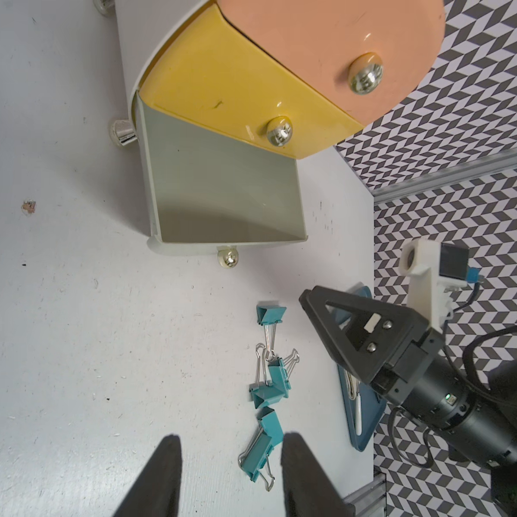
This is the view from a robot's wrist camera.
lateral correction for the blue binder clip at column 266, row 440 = right
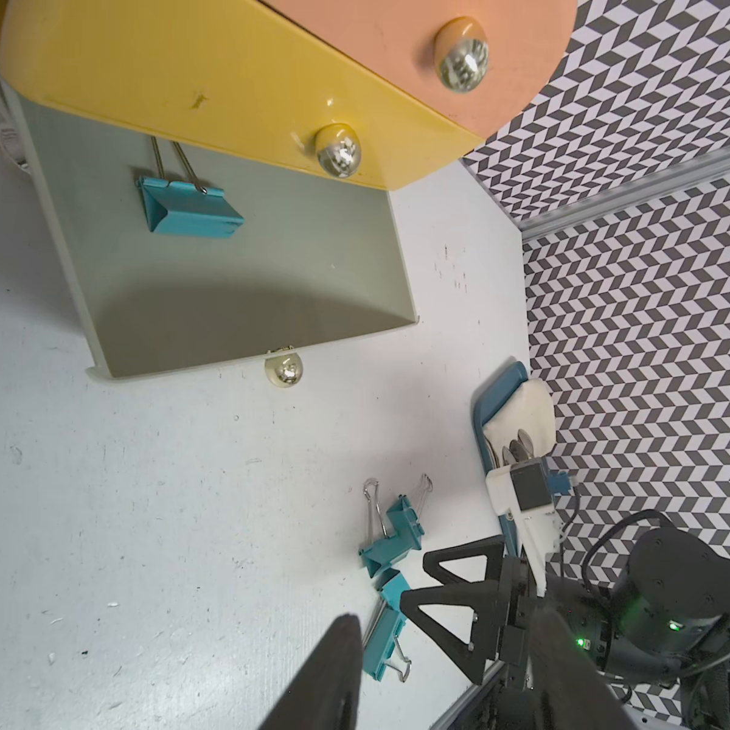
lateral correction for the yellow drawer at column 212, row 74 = left
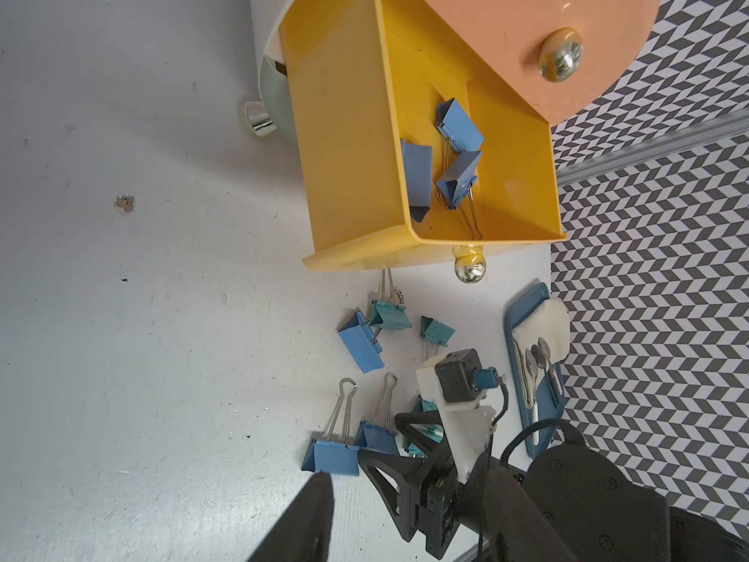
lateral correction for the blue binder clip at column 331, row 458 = left
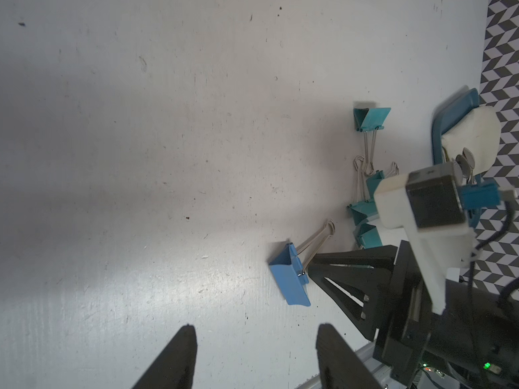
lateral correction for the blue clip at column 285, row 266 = right
